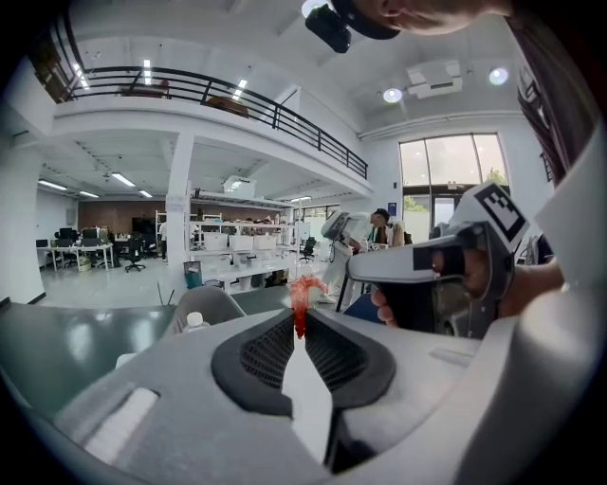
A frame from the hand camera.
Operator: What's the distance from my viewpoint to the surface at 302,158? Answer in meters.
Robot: approx. 2.614 m
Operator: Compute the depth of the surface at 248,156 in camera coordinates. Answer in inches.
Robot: approx. 107.7 in
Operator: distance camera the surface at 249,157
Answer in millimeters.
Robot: approx. 2771 mm
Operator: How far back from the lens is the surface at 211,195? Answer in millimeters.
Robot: approx. 1808 mm
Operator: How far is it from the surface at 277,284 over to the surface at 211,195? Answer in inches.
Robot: approx. 76.3 in
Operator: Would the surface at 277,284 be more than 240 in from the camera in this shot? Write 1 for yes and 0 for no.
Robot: 0
